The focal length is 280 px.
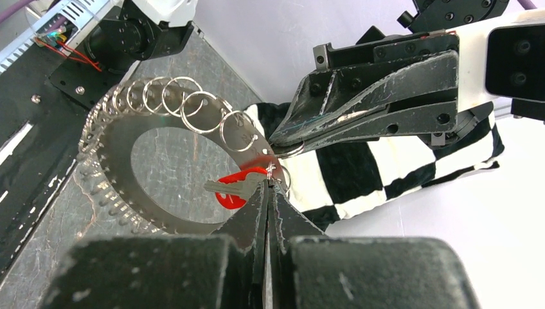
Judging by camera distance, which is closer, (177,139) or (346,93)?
(346,93)

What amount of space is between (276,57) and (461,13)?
0.59m

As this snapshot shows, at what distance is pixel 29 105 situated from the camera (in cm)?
33.4

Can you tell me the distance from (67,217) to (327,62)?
0.35 m

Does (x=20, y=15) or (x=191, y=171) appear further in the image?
(x=191, y=171)

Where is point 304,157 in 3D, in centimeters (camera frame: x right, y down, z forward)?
(8.4, 0.5, 68.9)

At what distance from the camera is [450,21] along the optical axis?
0.21 metres

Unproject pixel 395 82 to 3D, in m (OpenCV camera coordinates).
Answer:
(0.077, -0.045, 0.170)

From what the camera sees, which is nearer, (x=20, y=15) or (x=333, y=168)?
(x=20, y=15)

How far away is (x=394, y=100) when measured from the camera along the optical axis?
0.17 meters

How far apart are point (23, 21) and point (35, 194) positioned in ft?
0.73

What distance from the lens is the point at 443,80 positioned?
0.17 m

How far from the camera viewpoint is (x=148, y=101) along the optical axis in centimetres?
16.9

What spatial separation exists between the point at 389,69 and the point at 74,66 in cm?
40.6

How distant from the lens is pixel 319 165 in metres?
0.68

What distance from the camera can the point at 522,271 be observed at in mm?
610

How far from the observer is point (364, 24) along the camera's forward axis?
2.177ft
